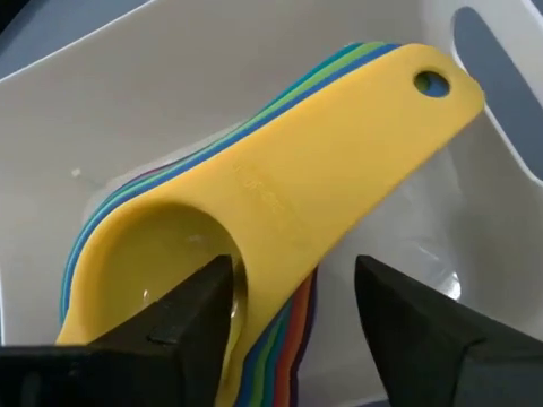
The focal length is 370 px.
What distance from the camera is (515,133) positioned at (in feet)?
0.52

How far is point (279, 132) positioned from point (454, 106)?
0.151 feet

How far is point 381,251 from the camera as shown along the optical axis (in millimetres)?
160

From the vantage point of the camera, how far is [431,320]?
0.221 feet

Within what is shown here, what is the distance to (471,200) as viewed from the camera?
0.15m

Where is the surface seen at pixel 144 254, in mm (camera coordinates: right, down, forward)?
(-39, 16, 111)

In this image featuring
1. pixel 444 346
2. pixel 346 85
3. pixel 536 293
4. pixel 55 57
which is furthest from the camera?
pixel 536 293

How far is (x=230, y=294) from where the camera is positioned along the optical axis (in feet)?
0.32

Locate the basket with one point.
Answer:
(31,147)

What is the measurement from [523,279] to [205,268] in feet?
0.41

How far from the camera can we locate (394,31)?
183 mm

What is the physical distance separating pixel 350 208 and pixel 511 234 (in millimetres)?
95

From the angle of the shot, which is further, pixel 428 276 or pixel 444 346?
pixel 428 276

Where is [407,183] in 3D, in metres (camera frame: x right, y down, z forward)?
(0.060, -0.009, 0.164)

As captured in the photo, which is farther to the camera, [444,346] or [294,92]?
[294,92]

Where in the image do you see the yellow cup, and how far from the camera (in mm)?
(269, 204), 94 mm

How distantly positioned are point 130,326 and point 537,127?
173mm

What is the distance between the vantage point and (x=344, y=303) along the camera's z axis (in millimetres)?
159

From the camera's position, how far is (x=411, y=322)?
7.4cm
